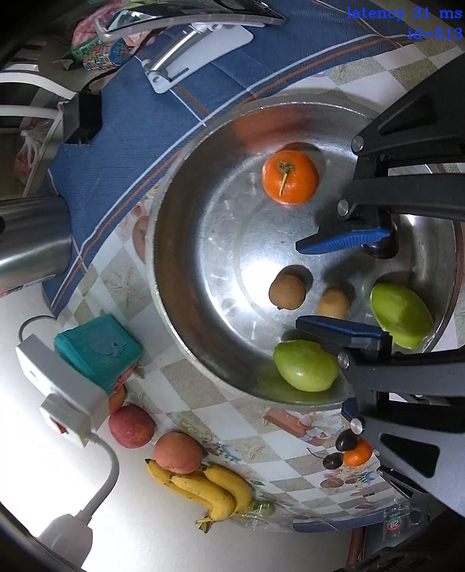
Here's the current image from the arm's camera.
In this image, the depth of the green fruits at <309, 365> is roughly 148 mm.
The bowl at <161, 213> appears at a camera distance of 145 mm.
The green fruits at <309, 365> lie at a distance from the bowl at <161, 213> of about 155 mm.
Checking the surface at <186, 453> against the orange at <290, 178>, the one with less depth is the orange at <290, 178>.
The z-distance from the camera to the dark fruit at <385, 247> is 121 mm.
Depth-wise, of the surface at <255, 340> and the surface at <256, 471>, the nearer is the surface at <255, 340>.
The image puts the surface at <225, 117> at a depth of 111 mm.
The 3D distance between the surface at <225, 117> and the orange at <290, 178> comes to 61 mm.
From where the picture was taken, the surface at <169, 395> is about 246 mm away.
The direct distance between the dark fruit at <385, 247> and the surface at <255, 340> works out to 127 mm.
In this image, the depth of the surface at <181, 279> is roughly 173 mm.
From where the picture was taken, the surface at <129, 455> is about 270 mm away.
